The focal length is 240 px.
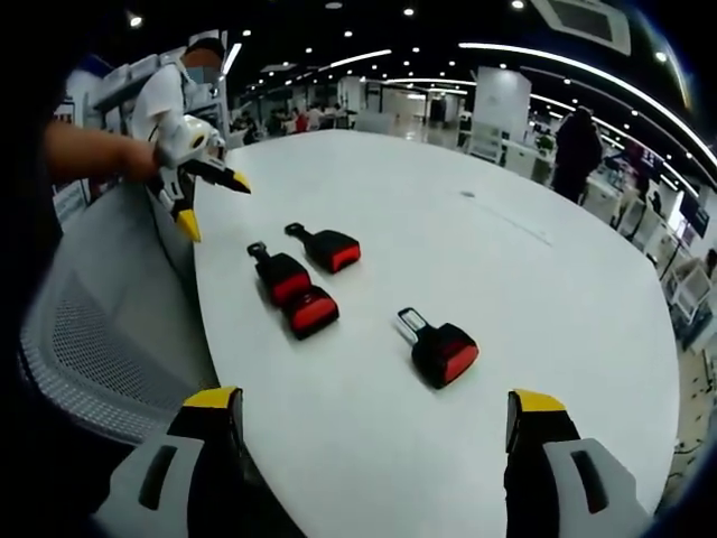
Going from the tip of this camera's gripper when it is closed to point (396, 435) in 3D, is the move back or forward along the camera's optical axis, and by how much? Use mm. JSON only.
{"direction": "forward", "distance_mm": 38}

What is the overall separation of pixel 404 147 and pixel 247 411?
3.920ft

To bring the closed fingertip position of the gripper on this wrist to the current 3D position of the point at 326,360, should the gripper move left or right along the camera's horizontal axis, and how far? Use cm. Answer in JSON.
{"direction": "left", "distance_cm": 4.2}

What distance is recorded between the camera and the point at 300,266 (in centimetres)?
27.6

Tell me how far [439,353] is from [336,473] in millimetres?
134

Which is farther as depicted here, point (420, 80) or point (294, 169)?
point (420, 80)

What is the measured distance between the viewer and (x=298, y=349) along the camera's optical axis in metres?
0.226

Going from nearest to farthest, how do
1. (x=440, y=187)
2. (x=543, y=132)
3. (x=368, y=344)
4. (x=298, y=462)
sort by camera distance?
(x=298, y=462)
(x=368, y=344)
(x=440, y=187)
(x=543, y=132)

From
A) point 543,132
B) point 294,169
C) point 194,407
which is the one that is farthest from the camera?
point 543,132

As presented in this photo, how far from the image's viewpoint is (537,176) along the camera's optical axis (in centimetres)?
216.4

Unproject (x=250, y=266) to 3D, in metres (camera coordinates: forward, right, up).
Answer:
(0.324, -0.172, 0.016)

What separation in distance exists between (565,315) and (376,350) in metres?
0.286

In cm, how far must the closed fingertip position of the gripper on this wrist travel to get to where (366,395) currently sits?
8.0

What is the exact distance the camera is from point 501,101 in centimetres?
325.5

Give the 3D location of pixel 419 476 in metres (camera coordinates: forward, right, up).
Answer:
(0.135, 0.042, -0.158)

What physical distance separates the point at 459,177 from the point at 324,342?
2.301ft

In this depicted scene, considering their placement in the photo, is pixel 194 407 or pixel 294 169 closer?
pixel 194 407

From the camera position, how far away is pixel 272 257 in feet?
0.973

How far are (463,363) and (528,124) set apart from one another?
5.252 meters

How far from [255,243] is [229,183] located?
0.114 m

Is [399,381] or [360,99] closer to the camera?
[399,381]

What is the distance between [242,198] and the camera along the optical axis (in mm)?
534

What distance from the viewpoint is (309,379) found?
0.662ft

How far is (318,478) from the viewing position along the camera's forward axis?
133 mm

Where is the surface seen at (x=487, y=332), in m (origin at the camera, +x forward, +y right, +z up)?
(0.243, 0.140, -0.064)

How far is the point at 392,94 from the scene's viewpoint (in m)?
4.416

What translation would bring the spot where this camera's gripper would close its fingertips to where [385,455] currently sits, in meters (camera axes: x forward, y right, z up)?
(0.025, 0.012, -0.081)
